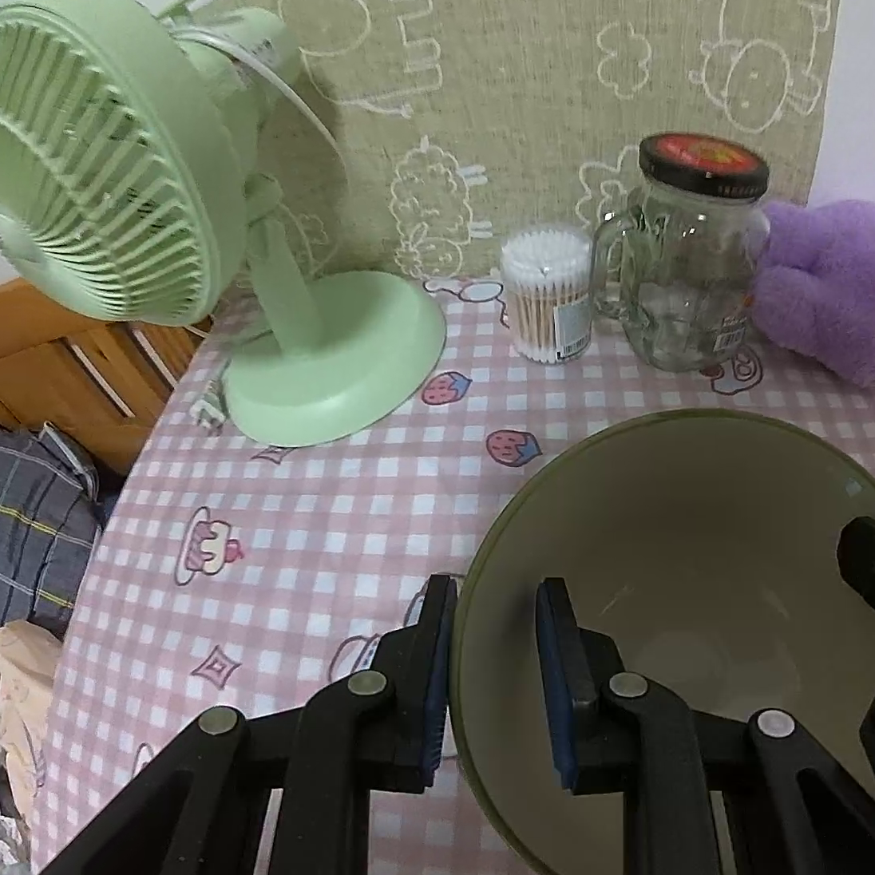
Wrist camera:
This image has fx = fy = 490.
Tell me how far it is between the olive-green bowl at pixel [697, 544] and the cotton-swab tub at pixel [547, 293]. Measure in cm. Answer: 18.0 centimeters
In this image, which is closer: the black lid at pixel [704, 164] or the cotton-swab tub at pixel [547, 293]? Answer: the black lid
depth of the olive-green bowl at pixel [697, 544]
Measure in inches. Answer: 5.7 inches
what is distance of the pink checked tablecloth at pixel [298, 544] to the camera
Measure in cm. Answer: 26.1 centimeters
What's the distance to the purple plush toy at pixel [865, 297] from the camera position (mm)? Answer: 242 millimeters
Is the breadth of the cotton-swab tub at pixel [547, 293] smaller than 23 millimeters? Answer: no
